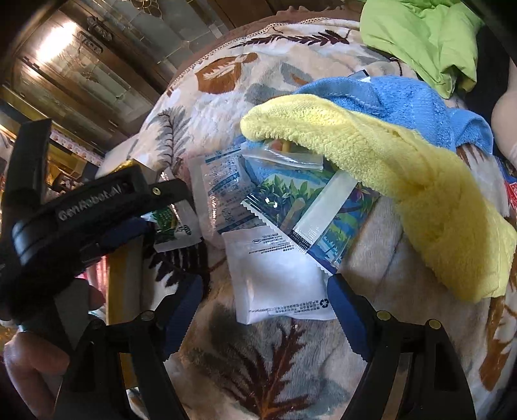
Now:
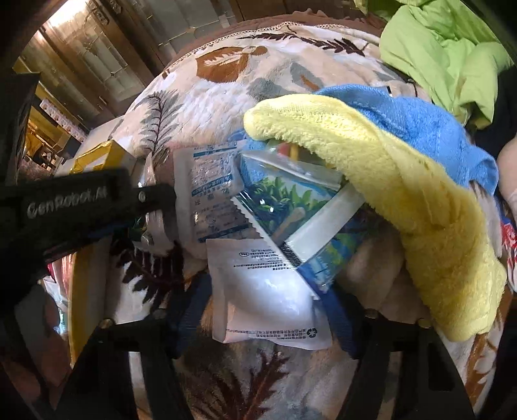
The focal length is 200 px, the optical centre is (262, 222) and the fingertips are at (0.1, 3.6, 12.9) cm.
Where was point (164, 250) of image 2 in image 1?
[189, 246]
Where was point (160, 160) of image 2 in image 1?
[177, 169]
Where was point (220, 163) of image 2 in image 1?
[228, 165]
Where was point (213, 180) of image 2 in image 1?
[224, 179]
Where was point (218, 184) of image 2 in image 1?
[228, 182]
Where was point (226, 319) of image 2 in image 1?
[247, 301]
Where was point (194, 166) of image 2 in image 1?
[207, 171]
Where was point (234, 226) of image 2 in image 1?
[246, 215]
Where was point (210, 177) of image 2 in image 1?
[221, 177]
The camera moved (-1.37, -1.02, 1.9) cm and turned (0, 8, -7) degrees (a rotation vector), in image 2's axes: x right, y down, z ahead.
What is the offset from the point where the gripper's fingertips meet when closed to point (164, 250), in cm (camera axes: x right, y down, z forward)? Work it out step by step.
Match in image 1: (189, 246)
Lens distortion: too large to triangulate
Estimated depth ≈ 13.2 cm
Right of the camera ≈ -7.1 cm
Down from the camera ≈ 2.0 cm
Offset = (right, down, depth) - fingertips = (-7.1, 2.0, 13.2) - (0.1, 3.6, 12.9) = (-7.2, -1.6, 0.3) cm
If I closed now, would that point be between the fingertips? no
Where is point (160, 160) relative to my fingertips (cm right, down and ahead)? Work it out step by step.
Match in image 1: (177, 169)
Lens distortion: too large to triangulate
Estimated depth ≈ 14.6 cm
Right of the camera ≈ -8.6 cm
Down from the camera ≈ -5.3 cm
Offset = (right, down, depth) - fingertips = (-8.6, -5.3, 14.6) - (0.1, 3.6, 12.9) = (-8.7, -8.9, 1.7) cm
If I closed now, would that point be between the fingertips? no
